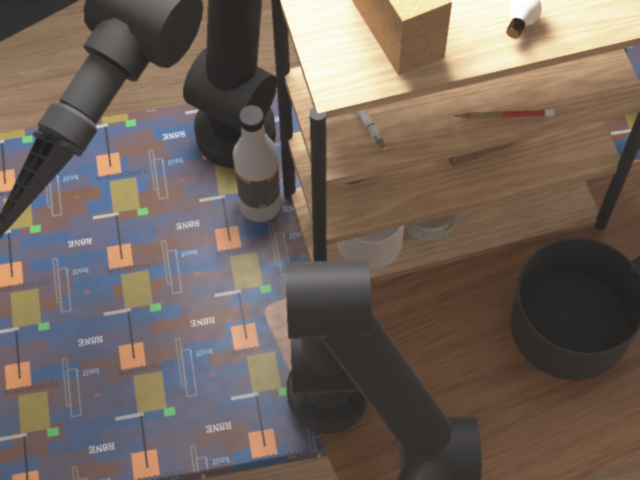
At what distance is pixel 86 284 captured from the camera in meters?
1.73

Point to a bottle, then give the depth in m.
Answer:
[256, 168], 1.647 m

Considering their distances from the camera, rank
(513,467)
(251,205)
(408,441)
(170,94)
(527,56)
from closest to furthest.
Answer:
(527,56), (408,441), (513,467), (251,205), (170,94)

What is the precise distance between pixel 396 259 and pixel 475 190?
17.8 centimetres

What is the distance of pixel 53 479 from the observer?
1.60 m

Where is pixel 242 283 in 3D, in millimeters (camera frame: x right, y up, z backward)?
(-109, -61, -1728)

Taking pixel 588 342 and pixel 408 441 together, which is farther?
pixel 588 342

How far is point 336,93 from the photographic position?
4.352ft

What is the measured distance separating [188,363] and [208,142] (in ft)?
1.09

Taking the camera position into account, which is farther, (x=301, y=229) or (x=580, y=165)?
(x=301, y=229)

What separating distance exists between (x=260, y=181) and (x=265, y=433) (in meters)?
0.34

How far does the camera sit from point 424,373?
1.66 meters

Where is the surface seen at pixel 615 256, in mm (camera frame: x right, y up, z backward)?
(396, -22, -1651)

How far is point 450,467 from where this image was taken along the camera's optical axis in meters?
1.45

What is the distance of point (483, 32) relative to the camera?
136.3 centimetres

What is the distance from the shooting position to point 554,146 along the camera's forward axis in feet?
5.38

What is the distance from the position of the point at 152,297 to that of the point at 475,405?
469 mm

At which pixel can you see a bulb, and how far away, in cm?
(522, 16), 133.9 cm

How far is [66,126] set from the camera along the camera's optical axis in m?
1.33
